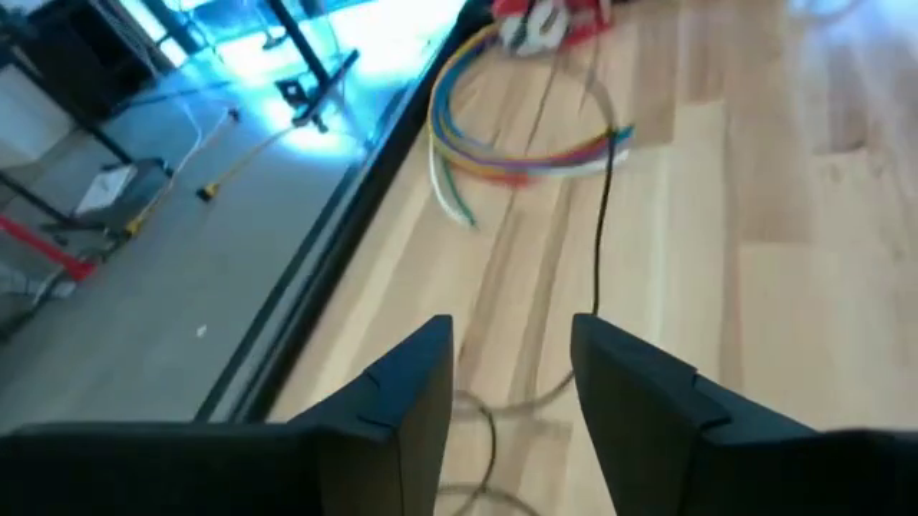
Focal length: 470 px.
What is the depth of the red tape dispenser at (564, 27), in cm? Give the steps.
True size ≈ 12.7 cm
Edges: (499, 27), (608, 27)
Apparent size = 608 - 499 = 109 px
Distance = focal length · true size / apparent size = 470 · 12.7 / 109 = 54.8 cm
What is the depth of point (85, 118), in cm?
286.4
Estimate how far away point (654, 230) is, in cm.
33.6
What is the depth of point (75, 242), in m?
2.710
